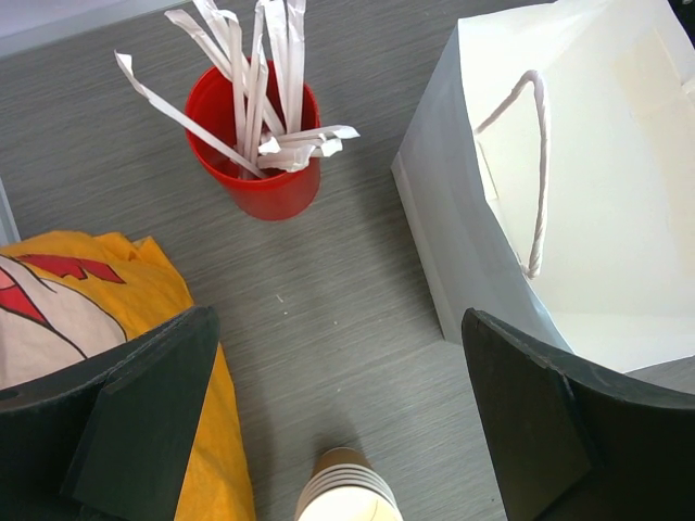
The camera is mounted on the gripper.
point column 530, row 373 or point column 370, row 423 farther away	point column 370, row 423
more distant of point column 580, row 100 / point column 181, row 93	point column 181, row 93
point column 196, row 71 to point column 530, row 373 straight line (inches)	20.4
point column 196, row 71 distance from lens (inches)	19.4
